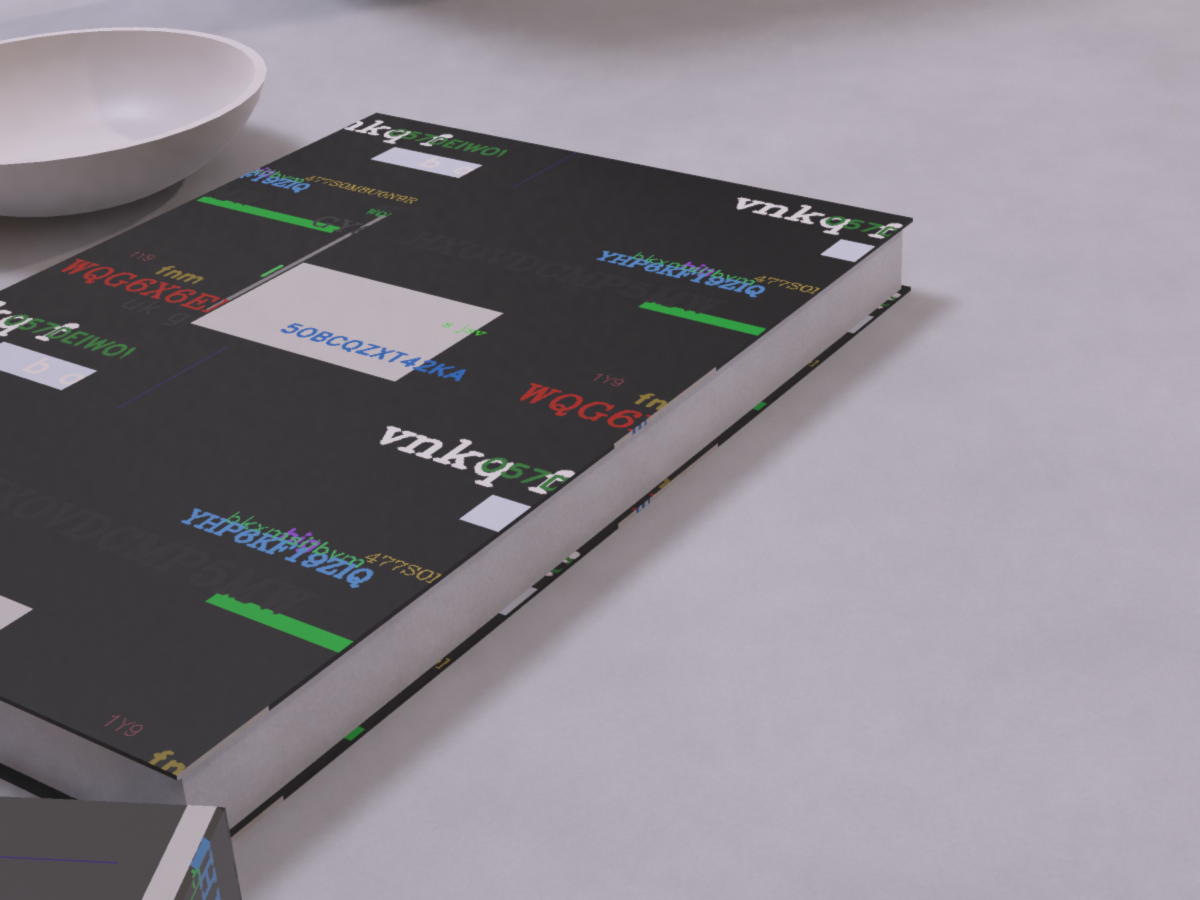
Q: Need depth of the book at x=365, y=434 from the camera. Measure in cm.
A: 37.5 cm.
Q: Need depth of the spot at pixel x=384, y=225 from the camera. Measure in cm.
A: 46.5 cm.
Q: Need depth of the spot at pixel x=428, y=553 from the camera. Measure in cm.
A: 33.6 cm.
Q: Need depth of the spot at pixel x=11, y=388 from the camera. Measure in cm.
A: 39.9 cm.
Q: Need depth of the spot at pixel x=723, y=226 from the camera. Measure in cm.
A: 45.4 cm.
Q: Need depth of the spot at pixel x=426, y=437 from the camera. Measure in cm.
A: 37.2 cm.
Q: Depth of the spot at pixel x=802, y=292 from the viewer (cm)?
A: 42.1 cm.
